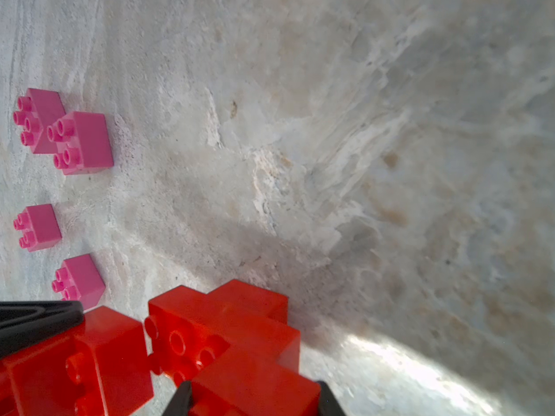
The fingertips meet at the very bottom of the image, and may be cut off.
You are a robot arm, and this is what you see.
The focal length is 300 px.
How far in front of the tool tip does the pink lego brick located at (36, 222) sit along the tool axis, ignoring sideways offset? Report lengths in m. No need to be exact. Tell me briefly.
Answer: That'd be 0.17 m.
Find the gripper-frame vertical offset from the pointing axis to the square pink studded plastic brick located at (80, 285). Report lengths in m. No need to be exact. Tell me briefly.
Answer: Go 0.05 m down.
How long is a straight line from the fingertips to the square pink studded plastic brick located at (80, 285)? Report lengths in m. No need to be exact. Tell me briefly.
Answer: Estimated at 0.19 m.
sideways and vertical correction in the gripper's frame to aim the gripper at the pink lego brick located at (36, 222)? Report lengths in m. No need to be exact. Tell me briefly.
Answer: It's 0.20 m to the left and 0.02 m down.
